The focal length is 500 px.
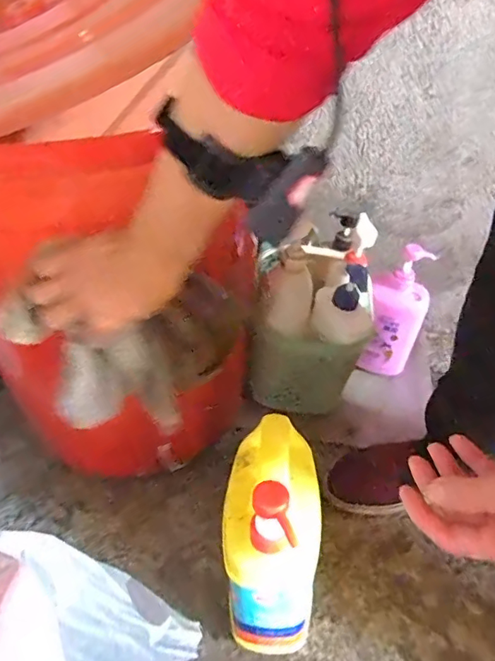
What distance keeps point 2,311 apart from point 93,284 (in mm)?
91

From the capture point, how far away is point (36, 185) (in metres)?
0.38

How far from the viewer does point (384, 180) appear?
0.84 metres

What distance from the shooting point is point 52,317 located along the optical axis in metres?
0.42

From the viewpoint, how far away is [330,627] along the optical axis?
1.853 feet

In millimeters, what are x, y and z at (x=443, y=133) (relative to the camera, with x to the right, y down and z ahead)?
(306, -307, 783)

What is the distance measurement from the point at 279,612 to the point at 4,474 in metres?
0.47

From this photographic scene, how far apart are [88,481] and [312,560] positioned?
391mm

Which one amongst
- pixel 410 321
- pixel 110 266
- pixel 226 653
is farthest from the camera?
pixel 410 321

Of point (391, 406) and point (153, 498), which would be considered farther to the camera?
point (391, 406)

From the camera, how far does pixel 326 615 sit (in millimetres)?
577

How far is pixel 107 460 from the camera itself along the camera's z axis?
0.73 meters

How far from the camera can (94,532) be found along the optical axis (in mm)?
651

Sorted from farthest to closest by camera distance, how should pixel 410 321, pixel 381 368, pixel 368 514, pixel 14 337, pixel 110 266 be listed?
pixel 381 368 → pixel 410 321 → pixel 368 514 → pixel 14 337 → pixel 110 266

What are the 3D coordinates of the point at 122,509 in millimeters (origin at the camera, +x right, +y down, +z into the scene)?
(-169, 242, 678)

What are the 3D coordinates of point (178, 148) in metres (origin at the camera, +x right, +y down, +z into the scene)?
(-0.048, -0.126, 0.346)

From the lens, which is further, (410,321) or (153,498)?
(410,321)

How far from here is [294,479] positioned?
47.0 cm

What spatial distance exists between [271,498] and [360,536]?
0.32m

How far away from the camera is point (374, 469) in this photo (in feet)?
2.32

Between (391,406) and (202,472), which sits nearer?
(202,472)

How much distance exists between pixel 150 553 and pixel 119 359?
29.1cm

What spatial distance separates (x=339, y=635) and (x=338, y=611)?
27 millimetres
